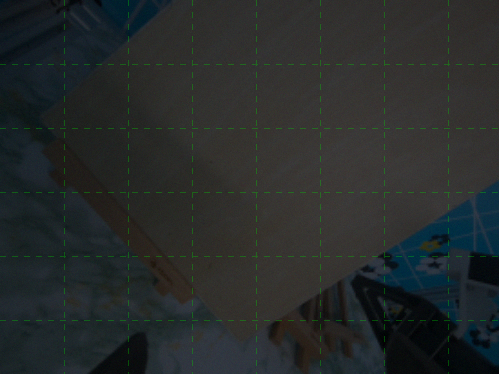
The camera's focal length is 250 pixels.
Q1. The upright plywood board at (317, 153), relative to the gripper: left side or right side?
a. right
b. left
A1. a

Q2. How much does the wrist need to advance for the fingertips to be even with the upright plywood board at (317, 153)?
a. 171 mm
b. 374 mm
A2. a

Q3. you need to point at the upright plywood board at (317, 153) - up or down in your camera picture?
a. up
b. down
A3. a

